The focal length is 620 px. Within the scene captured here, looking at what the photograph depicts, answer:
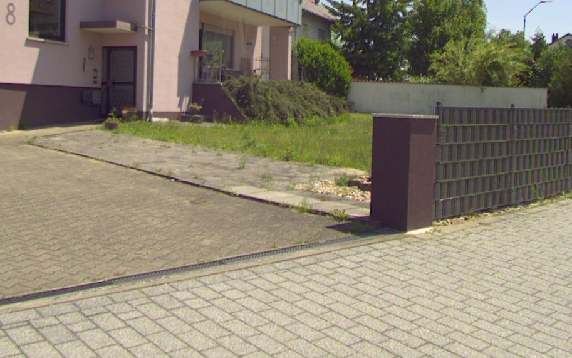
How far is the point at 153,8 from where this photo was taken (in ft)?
56.3

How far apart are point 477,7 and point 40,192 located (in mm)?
37719

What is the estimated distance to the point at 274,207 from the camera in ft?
24.5

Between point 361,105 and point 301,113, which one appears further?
point 361,105

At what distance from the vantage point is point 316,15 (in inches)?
1755

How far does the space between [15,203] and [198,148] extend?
6.21m

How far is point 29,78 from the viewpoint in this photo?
1524 cm

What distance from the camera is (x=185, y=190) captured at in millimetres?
8353

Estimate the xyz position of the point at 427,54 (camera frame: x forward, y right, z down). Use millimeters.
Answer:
(38122, 8594, -7324)

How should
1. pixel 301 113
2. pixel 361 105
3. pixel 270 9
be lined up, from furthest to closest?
pixel 361 105 → pixel 270 9 → pixel 301 113

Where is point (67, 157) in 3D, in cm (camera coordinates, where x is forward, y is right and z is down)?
(1092, -393, -37)

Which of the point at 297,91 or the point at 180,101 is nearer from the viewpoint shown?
the point at 180,101

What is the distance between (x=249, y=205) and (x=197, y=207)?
2.05ft

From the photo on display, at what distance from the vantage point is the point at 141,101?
56.8ft

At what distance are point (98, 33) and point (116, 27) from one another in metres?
1.34

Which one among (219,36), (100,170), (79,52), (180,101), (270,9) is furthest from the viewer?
(219,36)

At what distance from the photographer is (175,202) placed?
744cm

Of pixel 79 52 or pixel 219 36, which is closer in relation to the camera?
pixel 79 52

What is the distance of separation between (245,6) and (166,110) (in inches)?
197

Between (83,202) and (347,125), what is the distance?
536 inches

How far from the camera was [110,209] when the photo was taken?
6.87 meters

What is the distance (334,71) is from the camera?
32134 mm

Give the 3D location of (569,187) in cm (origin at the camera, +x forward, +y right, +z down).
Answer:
(971, 419, 10)
